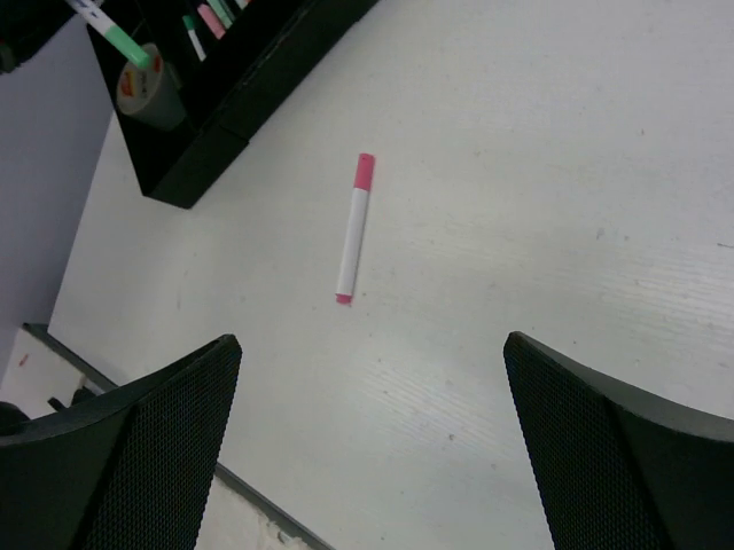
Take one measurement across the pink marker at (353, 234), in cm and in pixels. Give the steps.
Real size ≈ 12.1 cm
Edge pixels: (342, 302), (367, 154)
Apparent size = √((367 − 342)² + (302 − 154)²) = 150 px
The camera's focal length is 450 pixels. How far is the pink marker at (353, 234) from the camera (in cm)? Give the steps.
Distance from the camera = focal length × real size ÷ apparent size = 450 × 12.1 ÷ 150 = 36.3 cm
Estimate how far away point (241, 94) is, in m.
0.40
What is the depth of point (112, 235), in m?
0.56
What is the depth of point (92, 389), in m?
0.52
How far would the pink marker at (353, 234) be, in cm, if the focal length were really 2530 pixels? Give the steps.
Distance from the camera = focal length × real size ÷ apparent size = 2530 × 12.1 ÷ 150 = 204.1 cm
